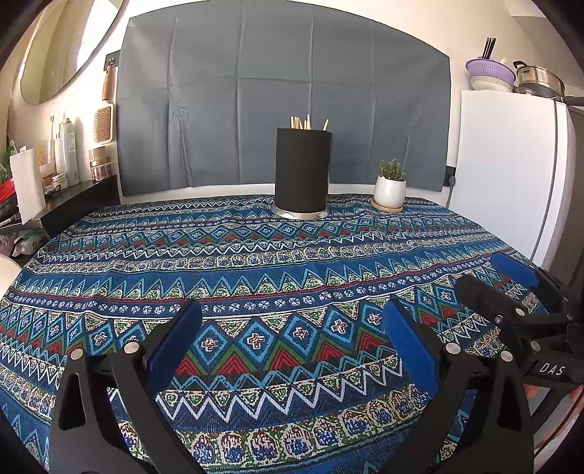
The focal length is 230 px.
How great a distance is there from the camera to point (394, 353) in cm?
15.2

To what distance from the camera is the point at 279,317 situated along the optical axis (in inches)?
7.58

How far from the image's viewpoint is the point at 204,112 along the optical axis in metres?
0.511

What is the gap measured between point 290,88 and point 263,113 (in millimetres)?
109

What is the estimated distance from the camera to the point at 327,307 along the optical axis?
0.204 m

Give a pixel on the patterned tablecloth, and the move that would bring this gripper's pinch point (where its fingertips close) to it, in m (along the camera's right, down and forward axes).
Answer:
(292, 255), offset (0.002, -0.012, 0.155)

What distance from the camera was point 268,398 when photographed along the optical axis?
0.391 ft

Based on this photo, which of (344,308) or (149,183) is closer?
(344,308)

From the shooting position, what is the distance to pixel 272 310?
20.0 centimetres

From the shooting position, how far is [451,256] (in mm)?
302

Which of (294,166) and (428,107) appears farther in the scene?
(428,107)

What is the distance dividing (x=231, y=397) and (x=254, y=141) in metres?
0.595

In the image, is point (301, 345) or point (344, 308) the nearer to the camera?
point (301, 345)

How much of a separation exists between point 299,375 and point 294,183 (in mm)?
322

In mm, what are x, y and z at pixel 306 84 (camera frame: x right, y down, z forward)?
(43, -434, 528)

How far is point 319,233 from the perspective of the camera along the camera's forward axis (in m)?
0.358

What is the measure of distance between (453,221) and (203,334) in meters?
0.601

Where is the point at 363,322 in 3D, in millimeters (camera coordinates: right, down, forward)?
(67, 77, 189)
